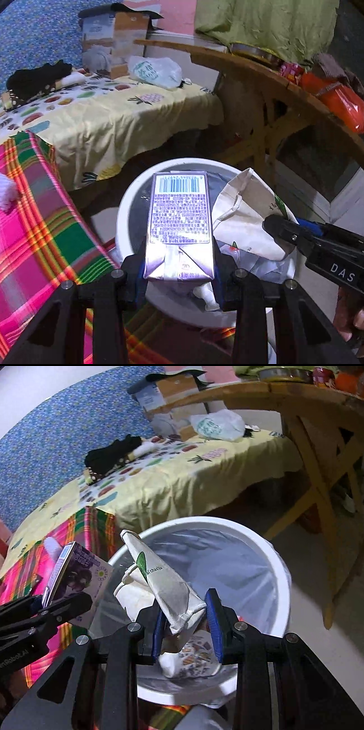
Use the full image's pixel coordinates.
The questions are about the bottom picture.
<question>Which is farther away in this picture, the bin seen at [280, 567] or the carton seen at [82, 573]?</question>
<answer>The bin</answer>
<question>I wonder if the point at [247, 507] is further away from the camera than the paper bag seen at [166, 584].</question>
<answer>Yep</answer>
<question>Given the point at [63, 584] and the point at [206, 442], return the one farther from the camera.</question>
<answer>The point at [206, 442]</answer>
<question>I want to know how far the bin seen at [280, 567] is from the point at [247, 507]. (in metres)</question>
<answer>0.871 metres</answer>
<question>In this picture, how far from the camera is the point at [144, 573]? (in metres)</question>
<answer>0.103 metres</answer>
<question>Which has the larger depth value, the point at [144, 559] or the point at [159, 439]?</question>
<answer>The point at [159, 439]</answer>
